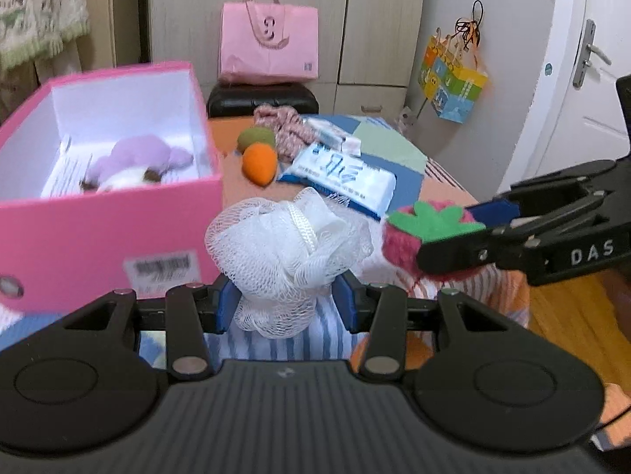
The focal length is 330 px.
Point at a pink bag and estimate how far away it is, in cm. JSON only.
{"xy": [269, 41], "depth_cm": 97.1}
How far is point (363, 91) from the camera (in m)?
1.288
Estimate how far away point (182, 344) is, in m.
0.069
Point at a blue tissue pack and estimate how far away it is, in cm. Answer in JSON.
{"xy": [341, 178], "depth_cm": 36.7}
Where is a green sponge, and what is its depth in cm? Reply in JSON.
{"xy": [256, 138], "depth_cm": 40.0}
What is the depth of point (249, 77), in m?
1.002
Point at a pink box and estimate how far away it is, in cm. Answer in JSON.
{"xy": [73, 239], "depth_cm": 16.6}
